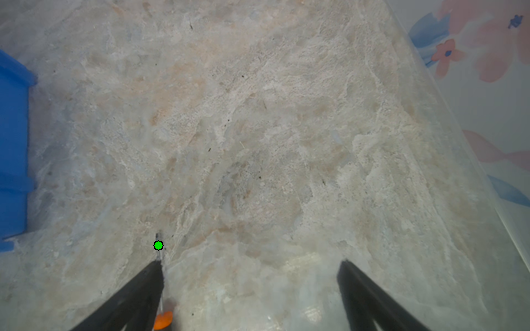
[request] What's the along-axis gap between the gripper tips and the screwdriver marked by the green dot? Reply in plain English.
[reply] 8.7 centimeters from the fingertips.
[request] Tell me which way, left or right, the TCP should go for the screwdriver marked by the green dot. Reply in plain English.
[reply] Left.
